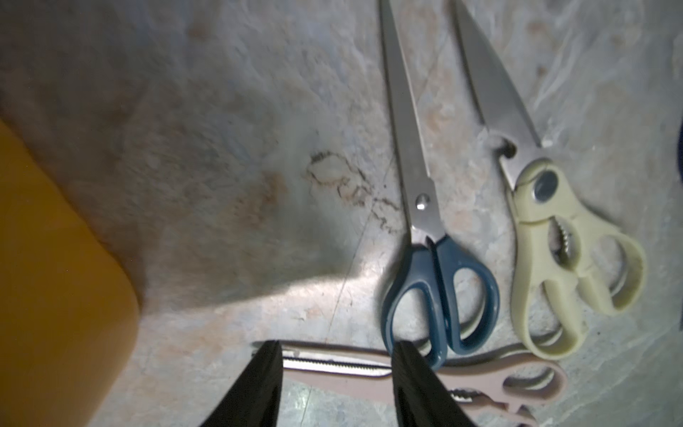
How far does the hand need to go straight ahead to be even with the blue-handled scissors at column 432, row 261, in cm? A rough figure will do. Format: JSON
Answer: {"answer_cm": 4}
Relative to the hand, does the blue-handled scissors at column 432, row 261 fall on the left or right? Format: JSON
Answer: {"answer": "right"}
